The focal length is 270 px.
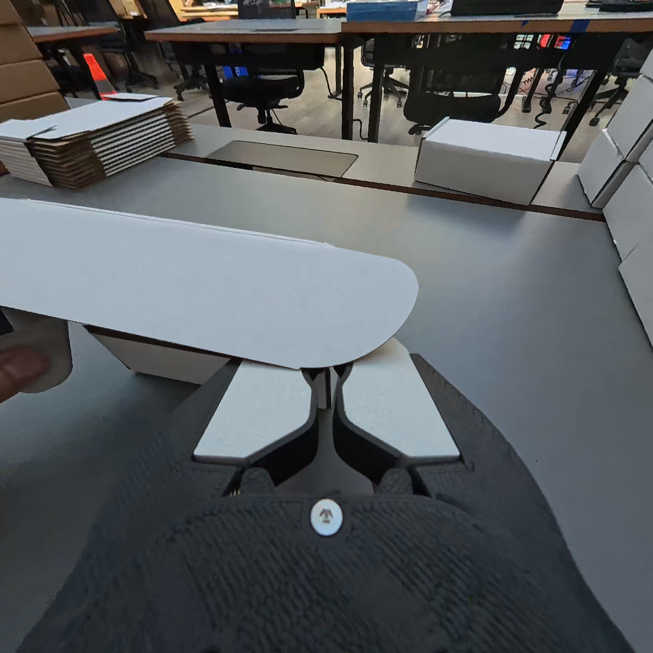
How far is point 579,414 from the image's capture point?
179 mm

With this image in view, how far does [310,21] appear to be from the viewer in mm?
1648

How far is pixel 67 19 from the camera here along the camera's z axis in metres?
3.757

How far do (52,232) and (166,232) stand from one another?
5.0 centimetres

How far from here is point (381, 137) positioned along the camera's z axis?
256.7 cm

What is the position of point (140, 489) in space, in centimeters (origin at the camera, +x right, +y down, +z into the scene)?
(-3.9, 3.4, 5.7)

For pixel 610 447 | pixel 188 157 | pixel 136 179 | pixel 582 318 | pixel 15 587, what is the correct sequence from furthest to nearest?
pixel 188 157 > pixel 136 179 > pixel 582 318 > pixel 610 447 > pixel 15 587

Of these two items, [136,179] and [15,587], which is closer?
[15,587]

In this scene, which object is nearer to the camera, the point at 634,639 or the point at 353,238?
the point at 634,639

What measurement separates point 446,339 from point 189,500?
20.8cm

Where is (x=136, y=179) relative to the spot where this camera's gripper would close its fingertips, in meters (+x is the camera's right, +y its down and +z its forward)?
(-0.298, -0.223, 0.285)

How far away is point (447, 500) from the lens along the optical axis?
56mm

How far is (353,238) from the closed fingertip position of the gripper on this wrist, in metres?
0.194

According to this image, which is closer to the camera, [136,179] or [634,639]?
[634,639]

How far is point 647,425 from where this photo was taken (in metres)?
0.173

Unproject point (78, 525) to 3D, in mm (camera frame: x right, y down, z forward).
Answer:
(-133, 107, 148)

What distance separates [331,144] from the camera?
50.4cm

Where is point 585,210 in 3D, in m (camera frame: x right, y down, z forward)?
(0.318, -0.142, 0.336)

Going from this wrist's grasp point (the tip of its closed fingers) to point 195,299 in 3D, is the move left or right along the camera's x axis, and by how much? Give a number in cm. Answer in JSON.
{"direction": "left", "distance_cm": 4.5}

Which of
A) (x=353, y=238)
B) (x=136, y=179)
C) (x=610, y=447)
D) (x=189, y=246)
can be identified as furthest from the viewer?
(x=136, y=179)

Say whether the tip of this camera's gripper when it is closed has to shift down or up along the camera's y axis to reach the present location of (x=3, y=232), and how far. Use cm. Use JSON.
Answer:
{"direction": "up", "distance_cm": 3.1}

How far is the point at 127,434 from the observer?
17.8cm

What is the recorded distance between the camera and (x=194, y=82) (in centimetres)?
378.4

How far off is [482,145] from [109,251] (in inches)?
16.28

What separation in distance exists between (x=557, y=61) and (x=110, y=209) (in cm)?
166.3

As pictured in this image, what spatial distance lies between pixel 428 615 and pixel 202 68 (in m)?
5.925

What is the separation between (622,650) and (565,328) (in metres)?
0.244
